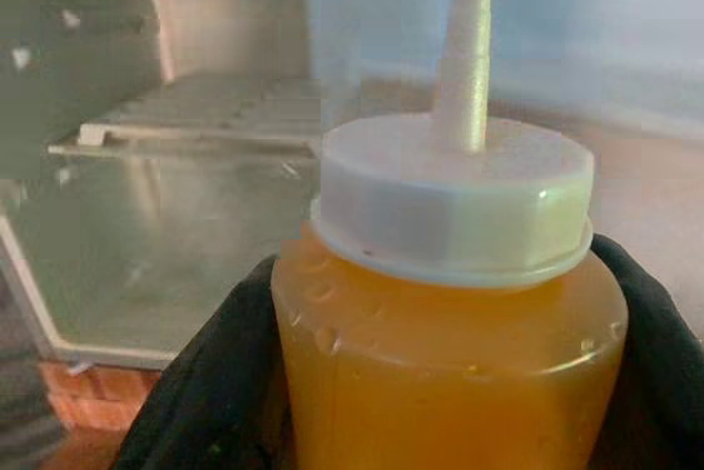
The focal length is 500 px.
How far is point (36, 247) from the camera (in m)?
0.564
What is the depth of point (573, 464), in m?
0.067
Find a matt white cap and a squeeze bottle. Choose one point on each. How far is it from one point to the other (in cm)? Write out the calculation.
Matt white cap: at (449, 196), depth ≈ 5.5 cm
Squeeze bottle: at (452, 313), depth ≈ 5.8 cm
Gap across the image ≈ 1.3 cm
Depth gap = 5.8 - 5.5 = 0.3 cm
Total distance = √(gap across the image² + depth gap²) = √(1.3² + 0.3²) = 1.3 cm
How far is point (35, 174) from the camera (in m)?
0.553
